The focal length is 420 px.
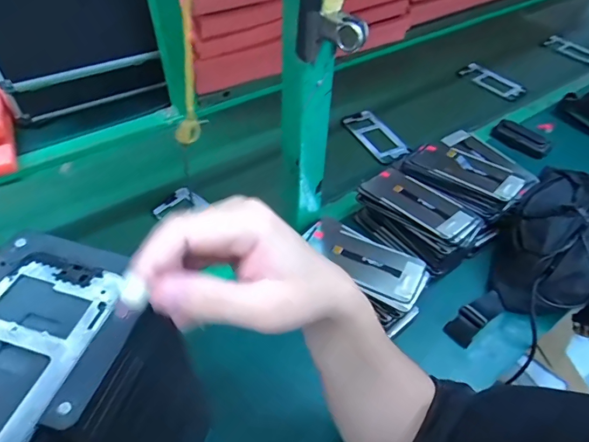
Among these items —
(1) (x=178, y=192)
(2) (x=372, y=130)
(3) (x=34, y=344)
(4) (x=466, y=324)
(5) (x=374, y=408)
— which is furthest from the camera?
(2) (x=372, y=130)

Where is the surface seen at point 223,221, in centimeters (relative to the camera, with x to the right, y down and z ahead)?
(-3.7, 0.0, 21.7)

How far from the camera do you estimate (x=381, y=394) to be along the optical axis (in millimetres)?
339

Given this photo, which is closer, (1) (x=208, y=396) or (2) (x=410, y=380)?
(2) (x=410, y=380)

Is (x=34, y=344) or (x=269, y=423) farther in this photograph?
(x=269, y=423)

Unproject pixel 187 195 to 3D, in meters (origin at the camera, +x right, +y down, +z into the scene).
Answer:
(-0.179, -0.043, 0.707)

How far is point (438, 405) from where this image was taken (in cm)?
36.5

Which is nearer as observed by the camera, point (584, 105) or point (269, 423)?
point (269, 423)

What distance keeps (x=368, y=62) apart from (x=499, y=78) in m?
0.391

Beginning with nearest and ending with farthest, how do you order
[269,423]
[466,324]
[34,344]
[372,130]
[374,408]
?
[34,344] < [374,408] < [269,423] < [466,324] < [372,130]

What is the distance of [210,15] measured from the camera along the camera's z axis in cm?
74.3

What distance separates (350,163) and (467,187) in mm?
231

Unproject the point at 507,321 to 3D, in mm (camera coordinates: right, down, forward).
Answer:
(292, 138, 568)

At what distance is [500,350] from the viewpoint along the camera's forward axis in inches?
20.97

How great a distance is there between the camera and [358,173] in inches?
29.47

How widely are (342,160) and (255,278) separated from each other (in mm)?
542

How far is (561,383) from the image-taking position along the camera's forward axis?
1307mm

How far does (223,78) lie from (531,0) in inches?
55.56

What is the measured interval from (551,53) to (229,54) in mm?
979

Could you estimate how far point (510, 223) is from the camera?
2.021 ft

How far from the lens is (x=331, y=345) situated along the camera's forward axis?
32.7cm

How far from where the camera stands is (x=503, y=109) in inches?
41.32
